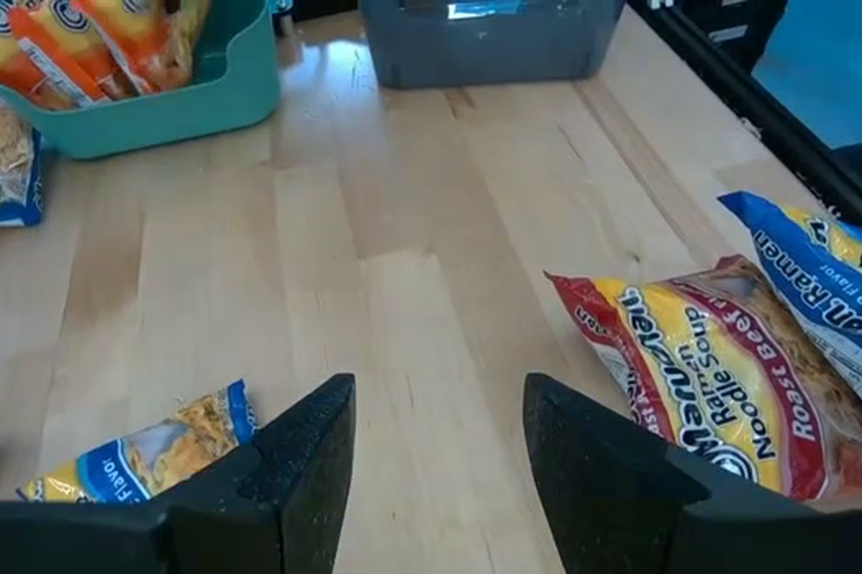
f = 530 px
<question>Test item: indicate whether the blue-and-yellow packet located at [146, 460] is located left or right of the gripper.</question>
<answer>left</answer>
<question>Sideways adjustment for the maroon packet located at [712, 386] in centimeters?</question>
<answer>right: 12.4</answer>
<question>What vertical offset, in the gripper frame, lies between the blue-and-yellow packet located at [146, 460] and the gripper's approach axis in centimeters?</question>
<answer>down: 9.3</answer>
<question>What's the forward offset of the blue-and-yellow packet located at [146, 460] from the fingertips along the tool axis in centimeters?</question>
<answer>10.1</answer>
<question>What depth would a depth sensor at the camera report for the maroon packet located at [712, 386] in centimeters?</question>
<answer>21.9</answer>
